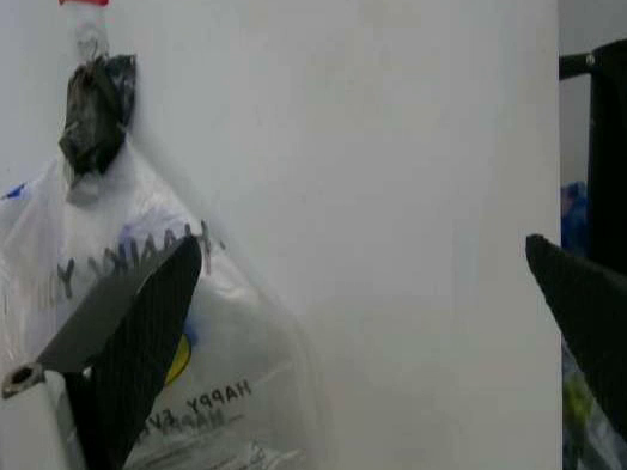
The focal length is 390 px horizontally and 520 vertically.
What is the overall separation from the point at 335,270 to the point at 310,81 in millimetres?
162

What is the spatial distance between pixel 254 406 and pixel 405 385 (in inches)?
7.12

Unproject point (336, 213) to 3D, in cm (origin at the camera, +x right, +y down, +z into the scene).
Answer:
(2.7, -1.8, 44.2)

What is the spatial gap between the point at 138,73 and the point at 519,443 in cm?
55.8

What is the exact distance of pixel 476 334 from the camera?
0.450m

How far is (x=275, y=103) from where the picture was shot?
0.431 meters

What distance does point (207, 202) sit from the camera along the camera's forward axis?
0.451m

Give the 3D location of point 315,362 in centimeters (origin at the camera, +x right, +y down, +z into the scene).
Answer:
(0.3, 11.6, 46.7)

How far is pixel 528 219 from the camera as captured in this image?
0.429 meters

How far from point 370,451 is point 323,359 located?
10.8cm

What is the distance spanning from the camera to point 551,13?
15.74 inches

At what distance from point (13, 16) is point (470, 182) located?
20.88 inches

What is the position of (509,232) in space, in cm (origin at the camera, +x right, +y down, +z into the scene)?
(22.3, -0.2, 43.2)

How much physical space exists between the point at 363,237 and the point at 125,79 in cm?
29.8

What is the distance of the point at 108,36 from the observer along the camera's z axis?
434mm

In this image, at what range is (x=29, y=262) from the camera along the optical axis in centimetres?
45.9

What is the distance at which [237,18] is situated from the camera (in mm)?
422

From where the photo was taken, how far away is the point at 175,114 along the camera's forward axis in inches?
17.31
